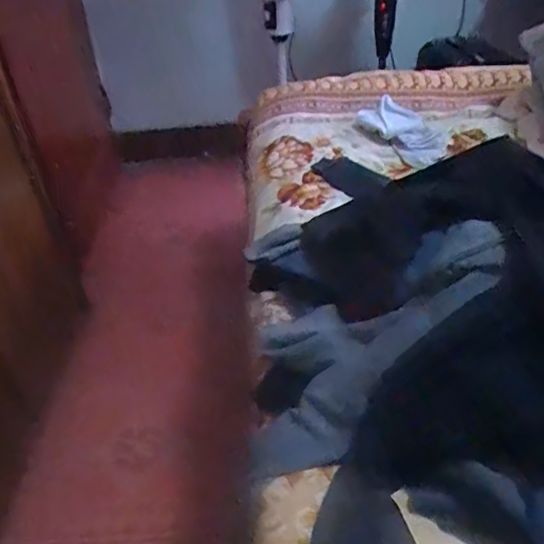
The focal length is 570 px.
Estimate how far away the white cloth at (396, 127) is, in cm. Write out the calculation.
Opposite edges: (362, 109), (436, 161)
Physical size: about 17.4 cm
Size in the image = sqrt((436 - 362)^2 + (161 - 109)^2) = 90 px
Distance = focal length * physical size / size in the image = 570 * 17.4 / 90 = 110.2 cm
